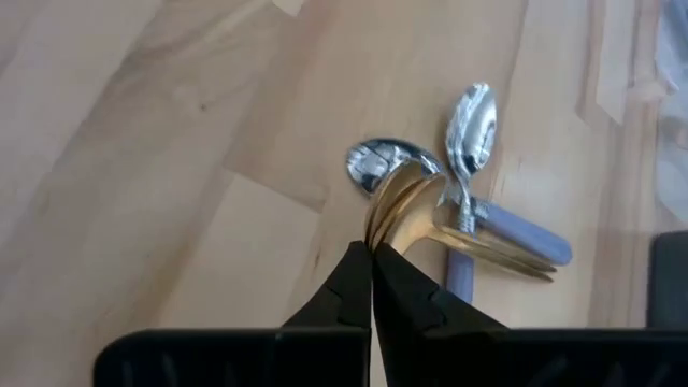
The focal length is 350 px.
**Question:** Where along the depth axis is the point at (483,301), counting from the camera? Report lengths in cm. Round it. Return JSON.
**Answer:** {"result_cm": 19}

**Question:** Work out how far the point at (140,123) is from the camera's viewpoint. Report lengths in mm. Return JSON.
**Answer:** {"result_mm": 122}

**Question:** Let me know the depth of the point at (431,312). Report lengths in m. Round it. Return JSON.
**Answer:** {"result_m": 0.06}

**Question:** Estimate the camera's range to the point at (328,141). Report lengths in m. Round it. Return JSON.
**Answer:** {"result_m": 0.16}

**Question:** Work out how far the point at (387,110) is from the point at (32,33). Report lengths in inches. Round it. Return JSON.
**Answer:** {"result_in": 5}

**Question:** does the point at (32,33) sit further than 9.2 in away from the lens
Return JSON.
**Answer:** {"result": false}

